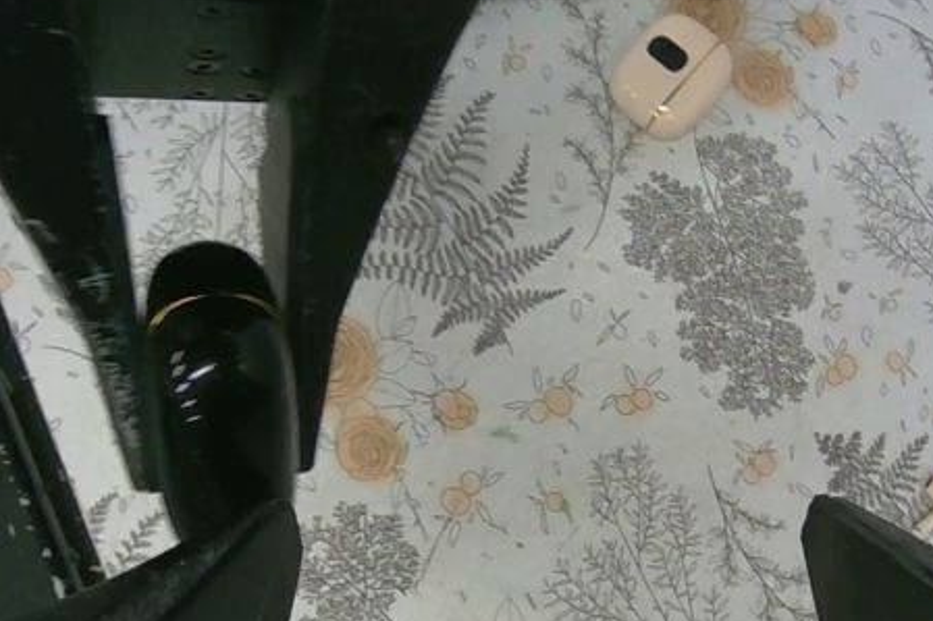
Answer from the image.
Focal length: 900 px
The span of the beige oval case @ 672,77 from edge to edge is 5 centimetres.
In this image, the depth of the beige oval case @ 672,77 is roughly 39 centimetres.
